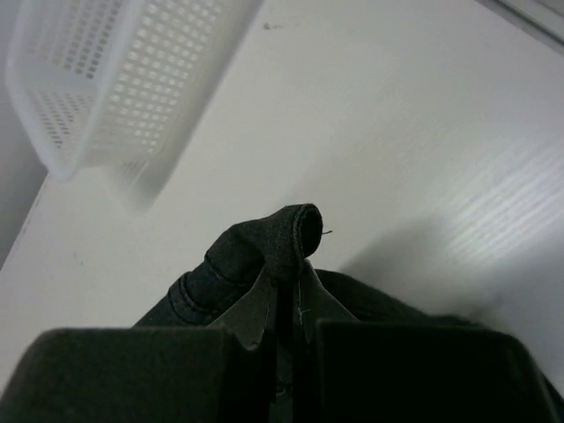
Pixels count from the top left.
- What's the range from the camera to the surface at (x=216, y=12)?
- Roughly 33.8 centimetres from the viewpoint.
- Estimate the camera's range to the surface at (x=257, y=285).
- Around 11.1 centimetres.
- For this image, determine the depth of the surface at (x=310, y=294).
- 10.2 centimetres from the camera.
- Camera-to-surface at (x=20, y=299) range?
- Somewhere near 64.6 centimetres.
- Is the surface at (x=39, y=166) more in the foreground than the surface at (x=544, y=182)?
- No.
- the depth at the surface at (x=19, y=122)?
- Estimated at 55.8 centimetres.
